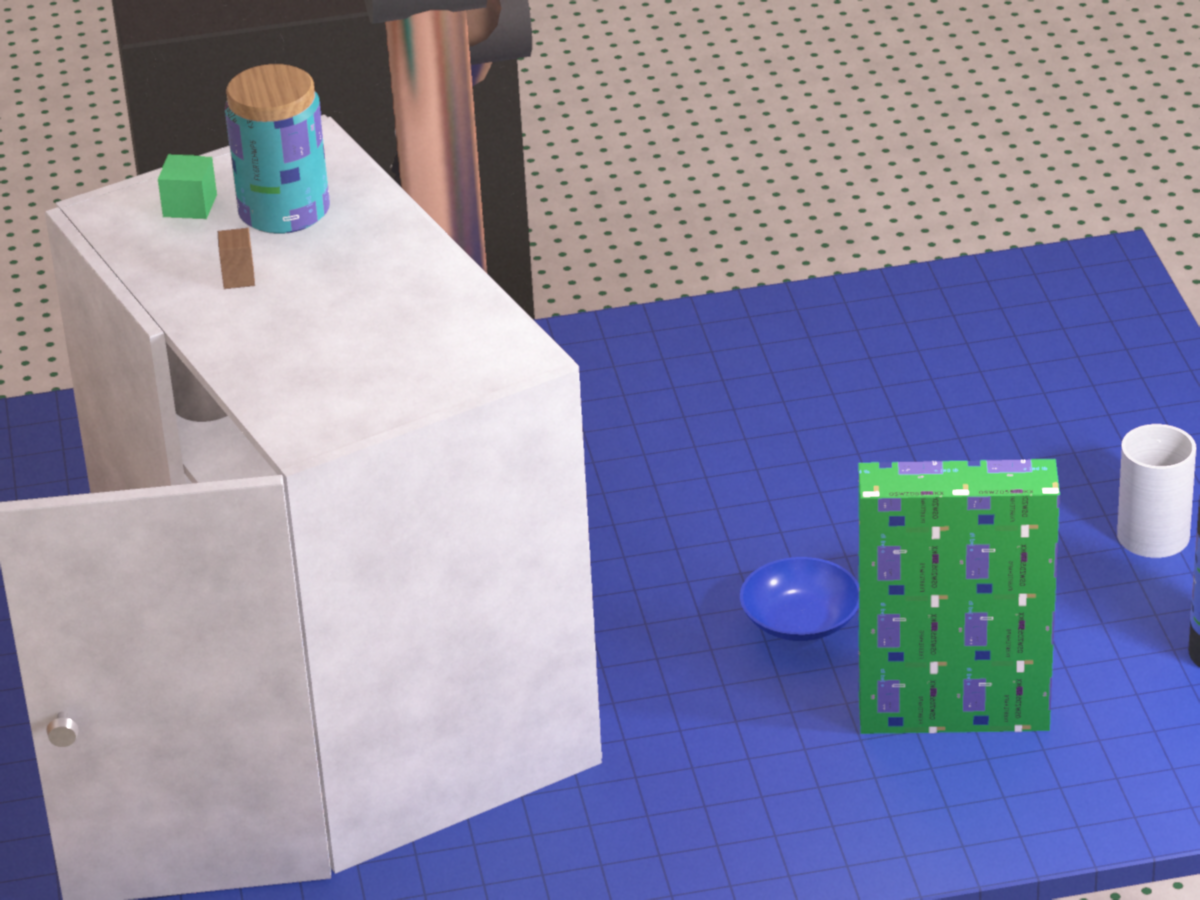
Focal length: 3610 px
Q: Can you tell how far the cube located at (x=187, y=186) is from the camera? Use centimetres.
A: 334 centimeters
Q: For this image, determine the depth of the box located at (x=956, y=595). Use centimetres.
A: 333 centimeters
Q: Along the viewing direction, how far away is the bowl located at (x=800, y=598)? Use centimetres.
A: 359 centimeters
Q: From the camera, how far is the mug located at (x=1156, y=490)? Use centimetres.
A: 358 centimeters
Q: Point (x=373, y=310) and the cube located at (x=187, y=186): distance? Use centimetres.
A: 24 centimeters
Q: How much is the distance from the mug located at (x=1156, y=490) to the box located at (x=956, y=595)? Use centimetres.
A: 35 centimeters
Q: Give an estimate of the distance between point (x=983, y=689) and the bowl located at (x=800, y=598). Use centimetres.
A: 27 centimeters
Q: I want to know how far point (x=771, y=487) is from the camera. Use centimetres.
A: 375 centimeters
